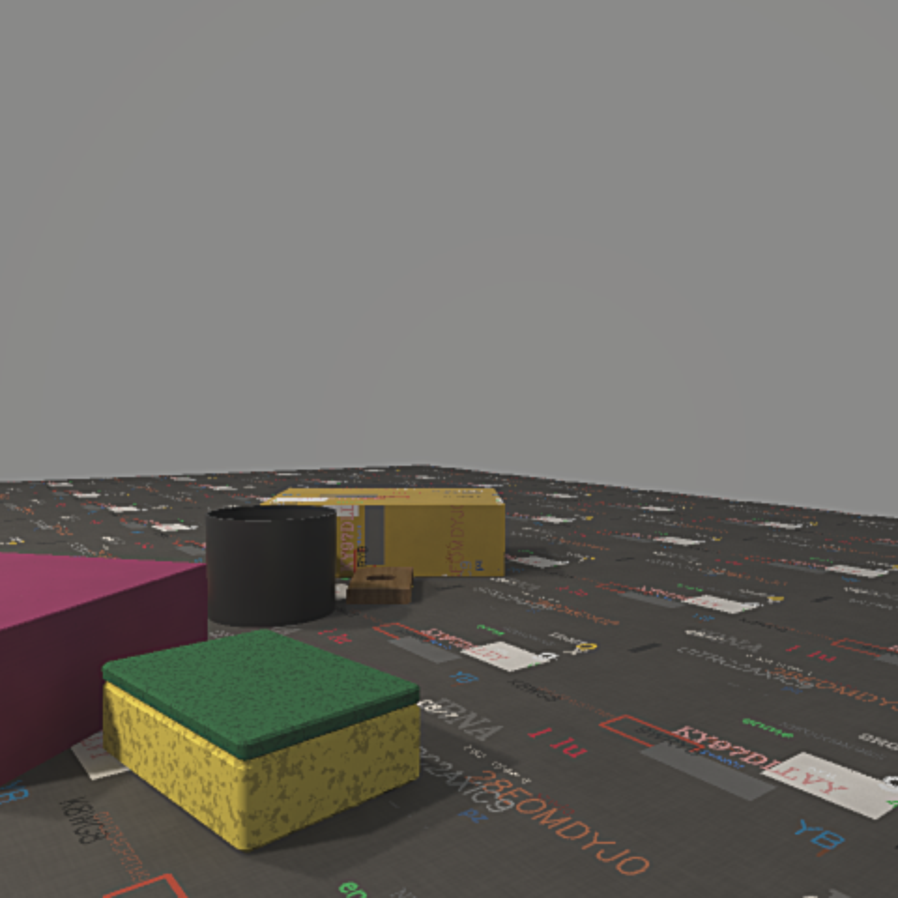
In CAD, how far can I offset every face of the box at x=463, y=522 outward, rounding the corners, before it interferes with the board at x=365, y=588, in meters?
about 0.009 m

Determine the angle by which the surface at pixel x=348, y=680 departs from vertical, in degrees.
about 90 degrees

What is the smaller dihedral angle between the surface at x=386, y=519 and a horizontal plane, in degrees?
about 90 degrees

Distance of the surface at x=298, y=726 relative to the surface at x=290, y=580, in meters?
about 0.241 m

